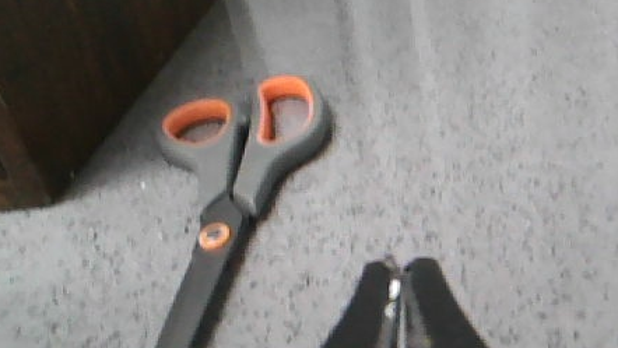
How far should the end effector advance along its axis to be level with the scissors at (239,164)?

0.160 m

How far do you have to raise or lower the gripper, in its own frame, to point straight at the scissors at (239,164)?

0.044 m down

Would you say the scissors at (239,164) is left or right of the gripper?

Left

